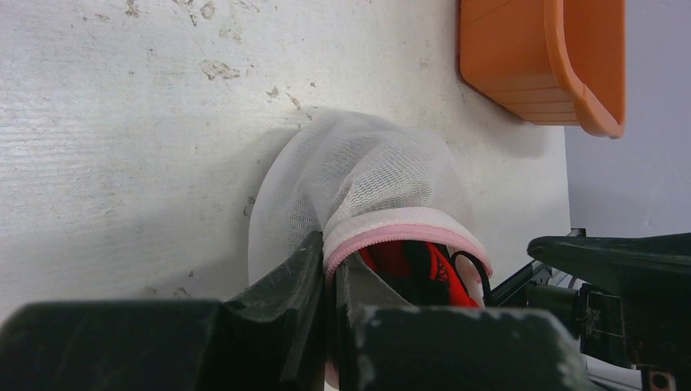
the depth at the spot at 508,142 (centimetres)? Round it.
46 cm
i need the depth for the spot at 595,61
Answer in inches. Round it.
19 in
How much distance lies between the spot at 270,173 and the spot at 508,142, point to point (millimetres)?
370 mm
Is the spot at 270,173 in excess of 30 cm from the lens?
no
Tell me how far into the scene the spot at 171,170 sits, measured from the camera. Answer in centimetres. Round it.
18 cm
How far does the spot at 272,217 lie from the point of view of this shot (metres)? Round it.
0.18 m
